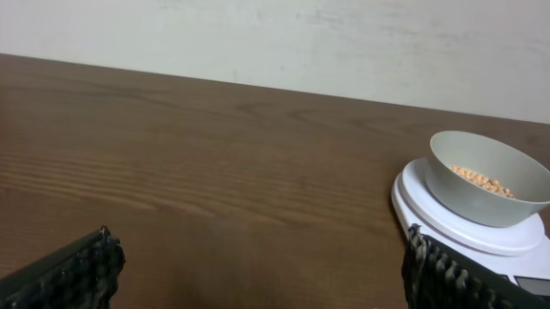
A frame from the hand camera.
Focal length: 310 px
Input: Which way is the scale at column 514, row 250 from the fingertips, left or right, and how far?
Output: 23.2 cm to the right
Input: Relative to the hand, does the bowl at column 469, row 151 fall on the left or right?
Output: Right
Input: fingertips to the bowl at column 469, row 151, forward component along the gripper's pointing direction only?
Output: 24.9 cm
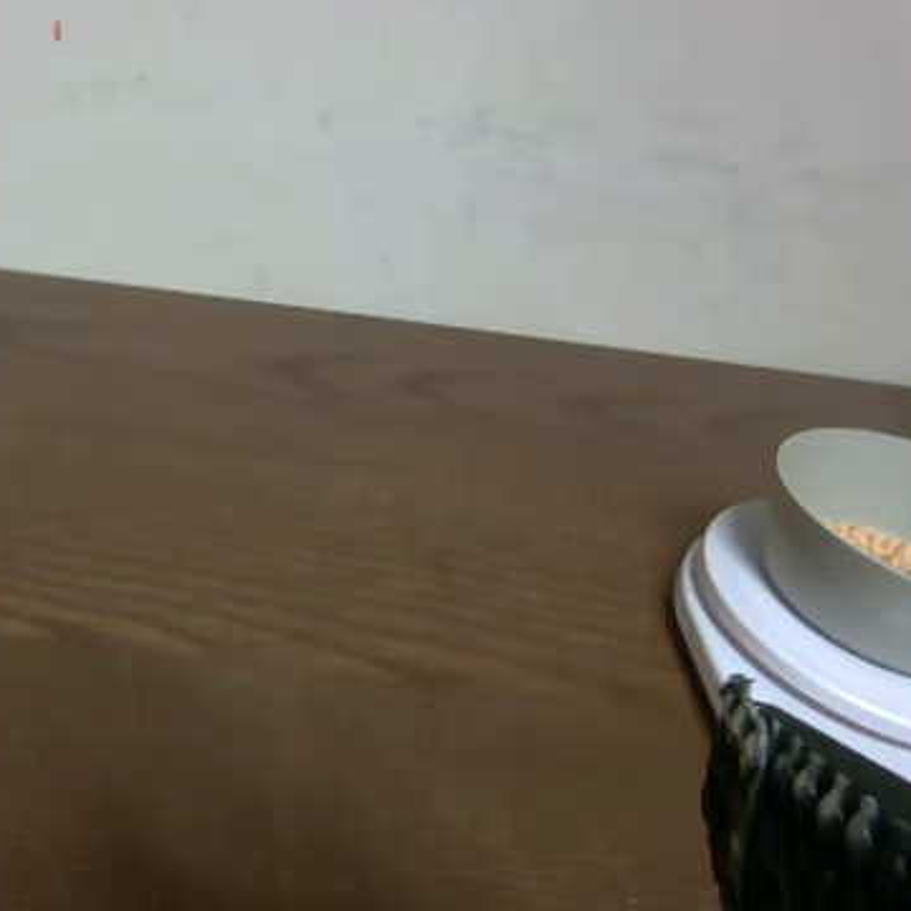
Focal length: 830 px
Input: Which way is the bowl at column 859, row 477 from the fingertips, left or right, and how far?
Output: 23.0 cm to the right
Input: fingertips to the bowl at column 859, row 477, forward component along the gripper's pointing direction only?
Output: 25.1 cm
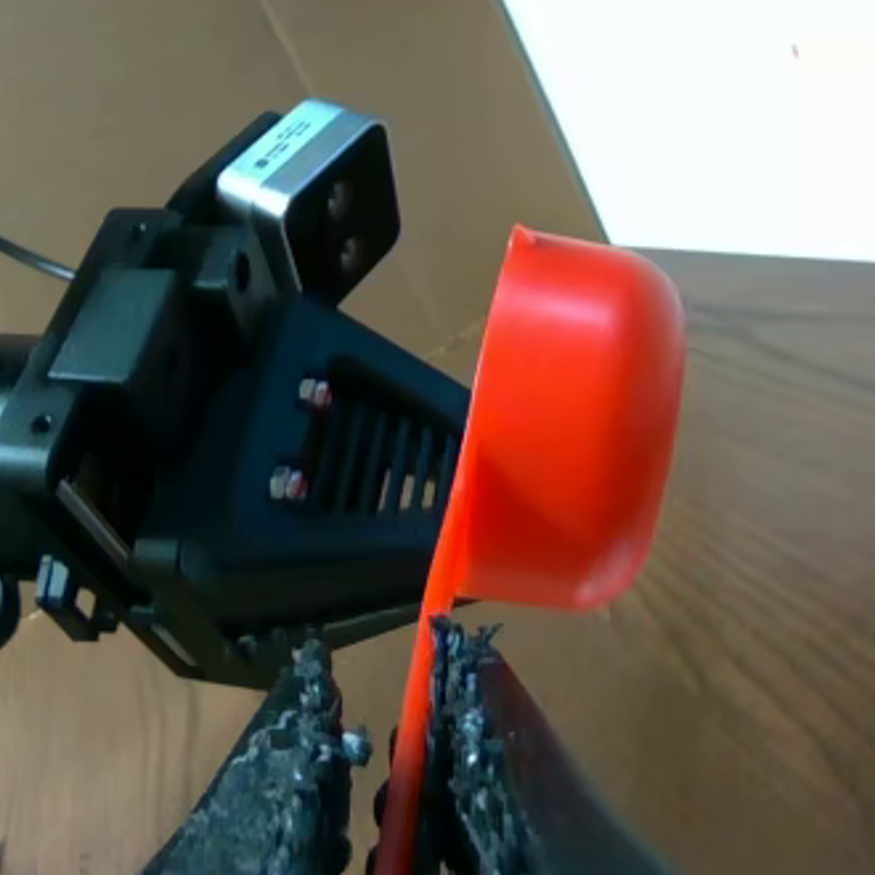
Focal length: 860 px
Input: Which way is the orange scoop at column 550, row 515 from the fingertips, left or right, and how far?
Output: 2.1 cm to the right
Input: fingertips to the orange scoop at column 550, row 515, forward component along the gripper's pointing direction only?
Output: 1.6 cm
